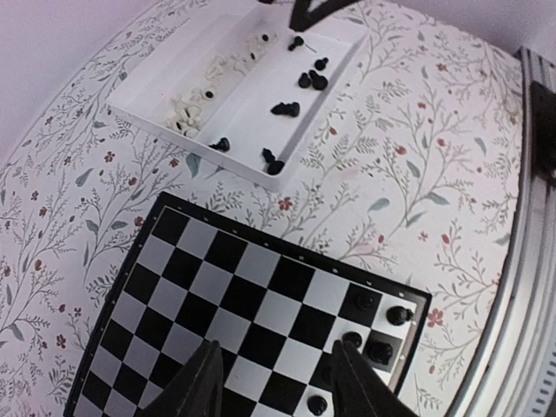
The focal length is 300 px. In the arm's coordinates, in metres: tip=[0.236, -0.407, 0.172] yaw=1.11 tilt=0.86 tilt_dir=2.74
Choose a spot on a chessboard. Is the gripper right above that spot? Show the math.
Chessboard: pixel (203, 277)
Spot straight below the gripper: (289, 338)
Gap right in the picture ≈ -0.076 m
Gap up in the picture ≈ 0.053 m
Picture right, in the arm's axes = (cos(yaw), sin(yaw)) = (cos(1.11), sin(1.11)) = (0.445, 0.896)
Picture up, in the arm's axes = (-sin(yaw), cos(yaw)) = (-0.896, 0.445)
Move = gap right * picture right + gap up * picture up = -0.076 * (0.445, 0.896) + 0.053 * (-0.896, 0.445) = (-0.081, -0.045) m
Goal = tip + move = (0.236, -0.407) + (-0.081, -0.045) = (0.155, -0.452) m
Distance to move = sqrt((-0.081)^2 + (-0.045)^2) = 0.093 m
Lined up (within 0.02 m)? 0.093 >= 0.02, so no
